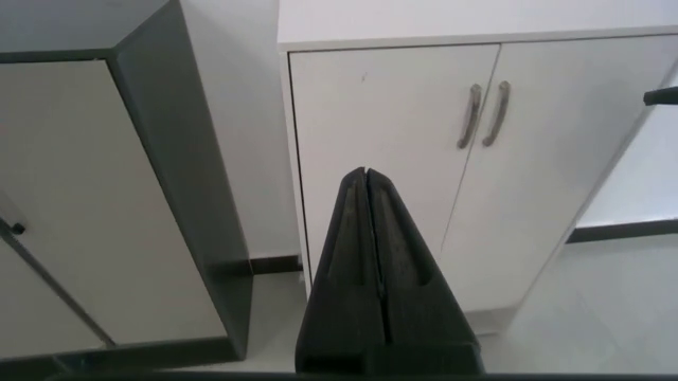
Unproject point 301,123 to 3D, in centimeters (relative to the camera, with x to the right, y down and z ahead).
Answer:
(-5.2, -10.3, 49.0)

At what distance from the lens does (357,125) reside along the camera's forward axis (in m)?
0.504

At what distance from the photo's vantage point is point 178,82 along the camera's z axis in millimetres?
599

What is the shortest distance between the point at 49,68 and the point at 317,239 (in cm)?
45.9

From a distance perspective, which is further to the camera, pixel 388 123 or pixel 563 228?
pixel 563 228

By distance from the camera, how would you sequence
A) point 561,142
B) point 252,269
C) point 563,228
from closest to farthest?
point 561,142, point 563,228, point 252,269

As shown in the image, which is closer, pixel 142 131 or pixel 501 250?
pixel 142 131

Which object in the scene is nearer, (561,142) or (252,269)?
(561,142)

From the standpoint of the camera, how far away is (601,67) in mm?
497

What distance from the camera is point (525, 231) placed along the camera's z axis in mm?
733

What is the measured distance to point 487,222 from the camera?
27.40 inches

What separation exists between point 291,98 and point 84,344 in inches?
30.93

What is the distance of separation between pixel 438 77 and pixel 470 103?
0.072 m

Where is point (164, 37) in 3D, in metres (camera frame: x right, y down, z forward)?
(-0.282, -0.257, 0.555)

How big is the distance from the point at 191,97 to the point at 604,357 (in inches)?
49.67

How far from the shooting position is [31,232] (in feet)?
1.840

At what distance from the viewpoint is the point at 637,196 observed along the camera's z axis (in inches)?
44.95

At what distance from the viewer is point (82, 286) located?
66.1 centimetres

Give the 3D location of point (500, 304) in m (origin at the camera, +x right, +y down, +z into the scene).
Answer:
(0.442, 0.297, 0.927)

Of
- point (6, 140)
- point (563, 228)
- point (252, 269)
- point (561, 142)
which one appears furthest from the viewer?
point (252, 269)

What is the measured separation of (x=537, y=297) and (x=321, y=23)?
1038 millimetres

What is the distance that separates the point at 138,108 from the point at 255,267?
0.749 m

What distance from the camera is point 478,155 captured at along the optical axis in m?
0.575
